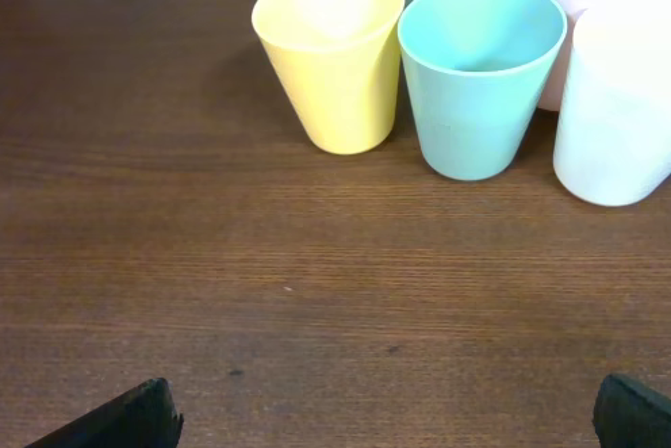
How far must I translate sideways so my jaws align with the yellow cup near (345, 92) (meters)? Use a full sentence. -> Taken left-right from the claw, the yellow cup near (345, 92) is located 0.024 meters left.
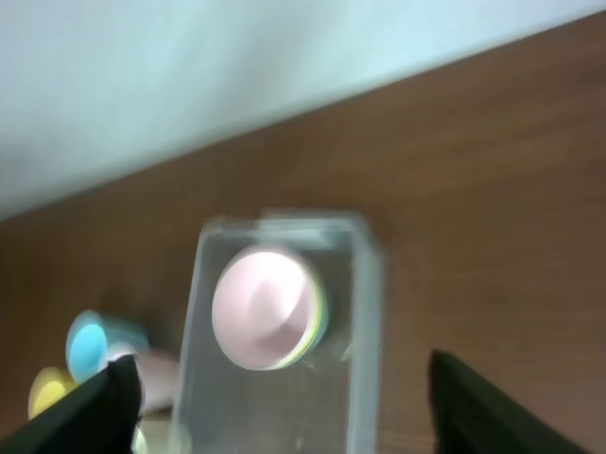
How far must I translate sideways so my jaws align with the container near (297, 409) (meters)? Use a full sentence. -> Taken left-right from the claw, the container near (297, 409) is located 0.022 meters right.
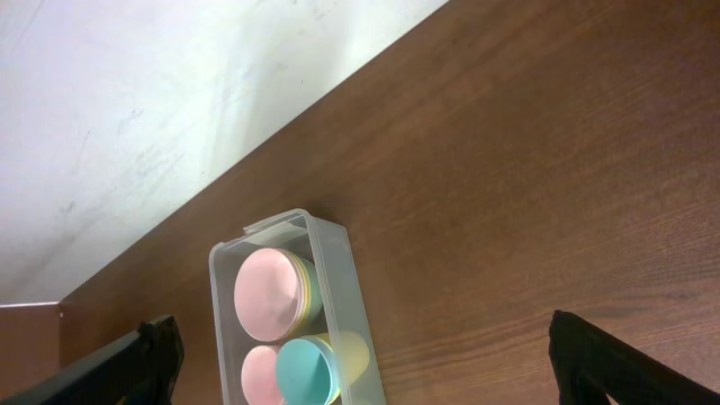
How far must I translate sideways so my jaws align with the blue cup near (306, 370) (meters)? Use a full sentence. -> Taken left-right from the claw, the blue cup near (306, 370) is located 0.056 meters left.
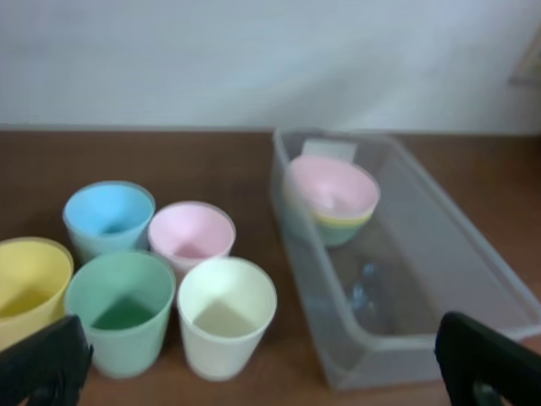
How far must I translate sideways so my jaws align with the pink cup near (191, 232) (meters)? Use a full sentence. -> Taken left-right from the claw, the pink cup near (191, 232) is located 0.076 meters left.
